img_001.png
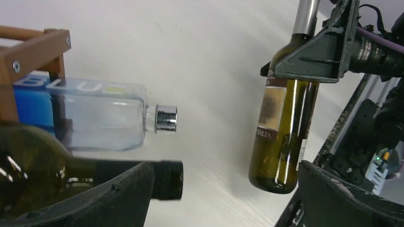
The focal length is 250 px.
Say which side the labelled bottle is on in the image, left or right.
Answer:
Left
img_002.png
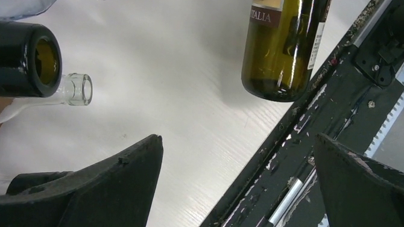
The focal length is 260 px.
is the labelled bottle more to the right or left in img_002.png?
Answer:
Left
